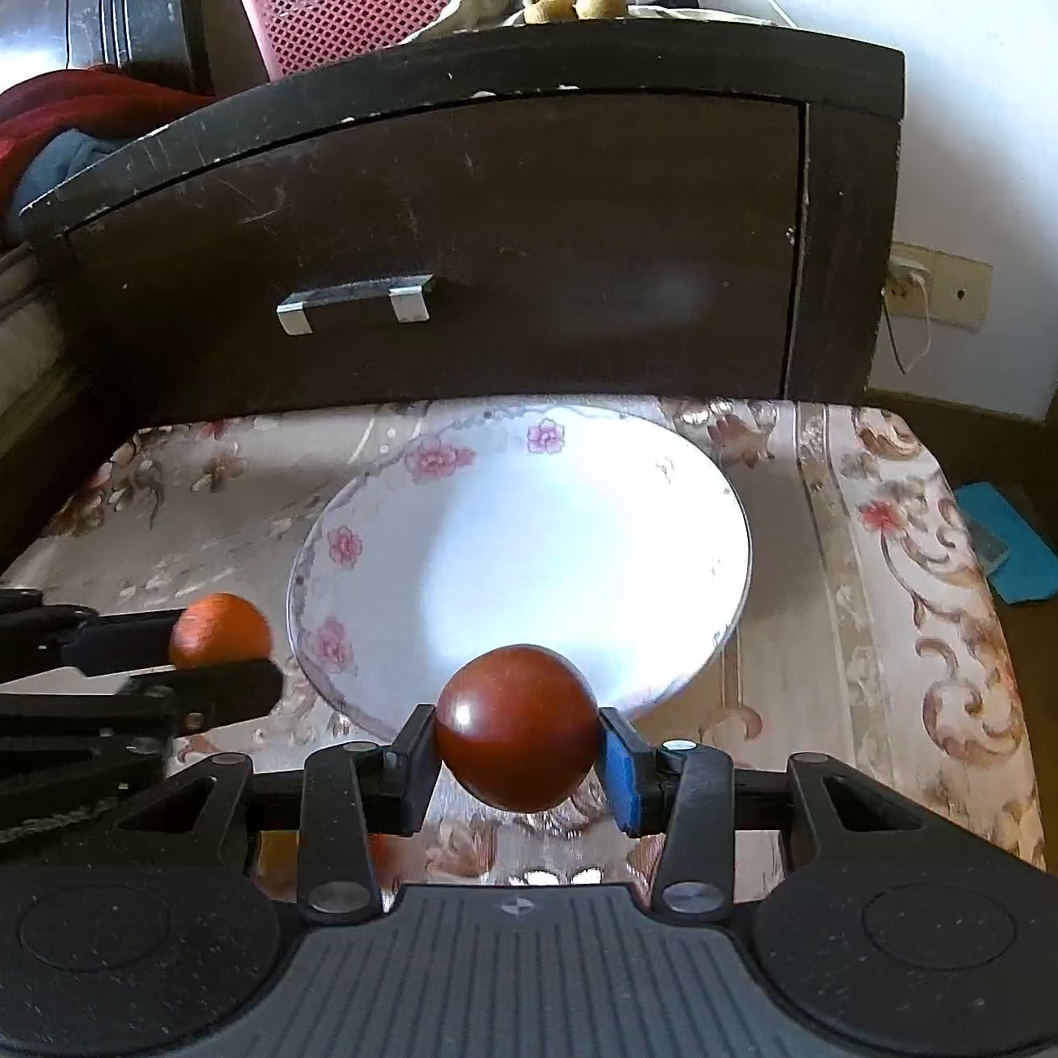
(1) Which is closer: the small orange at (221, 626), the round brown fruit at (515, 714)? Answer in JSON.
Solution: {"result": "round brown fruit"}
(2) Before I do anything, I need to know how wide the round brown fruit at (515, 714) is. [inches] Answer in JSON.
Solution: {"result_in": 1.4}
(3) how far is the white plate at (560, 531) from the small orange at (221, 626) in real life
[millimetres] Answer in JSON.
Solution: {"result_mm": 153}
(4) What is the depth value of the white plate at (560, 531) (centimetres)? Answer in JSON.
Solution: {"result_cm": 27.0}
